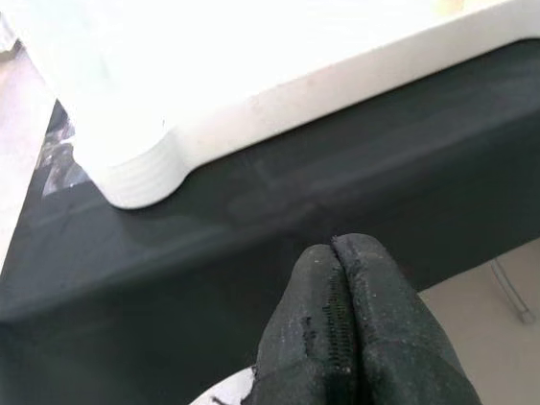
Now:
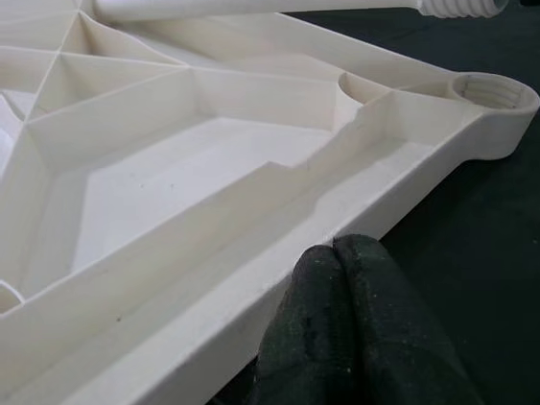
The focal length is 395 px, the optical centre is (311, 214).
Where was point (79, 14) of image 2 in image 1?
out of view
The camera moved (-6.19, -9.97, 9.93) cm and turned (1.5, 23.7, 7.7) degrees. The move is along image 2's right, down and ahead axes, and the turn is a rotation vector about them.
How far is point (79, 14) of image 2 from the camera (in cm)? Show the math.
In image 1: out of view, so can't triangulate
Depth: about 27.3 cm
